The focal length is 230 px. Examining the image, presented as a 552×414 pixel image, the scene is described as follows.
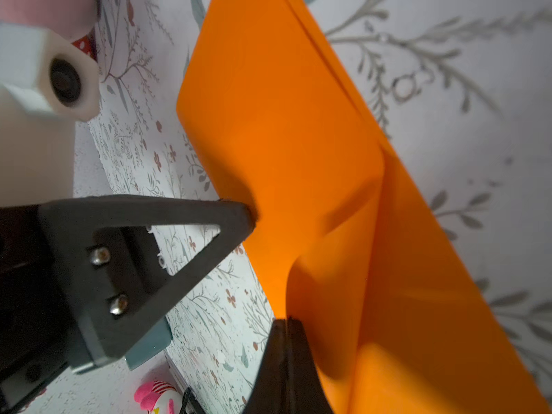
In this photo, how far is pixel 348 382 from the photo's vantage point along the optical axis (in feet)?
0.31

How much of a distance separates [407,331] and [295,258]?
49mm

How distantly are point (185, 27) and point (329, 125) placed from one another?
10.2cm

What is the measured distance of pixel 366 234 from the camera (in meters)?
0.07

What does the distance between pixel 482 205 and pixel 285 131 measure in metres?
0.06

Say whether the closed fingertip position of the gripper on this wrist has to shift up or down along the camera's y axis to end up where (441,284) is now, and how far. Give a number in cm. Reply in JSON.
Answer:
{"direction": "up", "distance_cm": 2.8}

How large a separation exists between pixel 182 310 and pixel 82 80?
0.912 ft

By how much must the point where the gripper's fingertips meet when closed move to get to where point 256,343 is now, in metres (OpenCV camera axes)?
(-0.018, 0.042, 0.073)

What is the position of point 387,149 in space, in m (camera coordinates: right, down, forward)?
(0.031, -0.015, 0.062)

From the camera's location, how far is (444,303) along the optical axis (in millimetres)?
62

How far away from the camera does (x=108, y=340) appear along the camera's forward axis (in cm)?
9.7

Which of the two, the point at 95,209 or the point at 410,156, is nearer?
the point at 410,156

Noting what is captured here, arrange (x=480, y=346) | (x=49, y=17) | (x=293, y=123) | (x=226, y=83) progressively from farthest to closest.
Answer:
(x=49, y=17) → (x=226, y=83) → (x=293, y=123) → (x=480, y=346)

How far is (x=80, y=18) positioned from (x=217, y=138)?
0.661 ft

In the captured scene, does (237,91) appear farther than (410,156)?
Yes

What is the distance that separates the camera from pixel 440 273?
0.06 m

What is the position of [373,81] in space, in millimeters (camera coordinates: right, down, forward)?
(26, -32, 60)

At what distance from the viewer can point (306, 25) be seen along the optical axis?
0.228ft

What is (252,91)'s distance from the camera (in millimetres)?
95

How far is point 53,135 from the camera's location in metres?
0.12

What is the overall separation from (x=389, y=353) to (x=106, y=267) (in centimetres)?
11.5

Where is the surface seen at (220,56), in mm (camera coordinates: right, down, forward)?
(-24, -63, 104)

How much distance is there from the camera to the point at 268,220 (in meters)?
0.11

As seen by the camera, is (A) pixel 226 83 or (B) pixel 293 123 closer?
(B) pixel 293 123

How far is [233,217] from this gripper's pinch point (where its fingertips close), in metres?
0.05

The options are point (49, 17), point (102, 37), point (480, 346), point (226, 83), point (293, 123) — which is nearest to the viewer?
point (480, 346)

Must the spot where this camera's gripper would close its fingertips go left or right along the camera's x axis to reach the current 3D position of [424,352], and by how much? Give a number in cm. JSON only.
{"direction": "right", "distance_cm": 4.2}
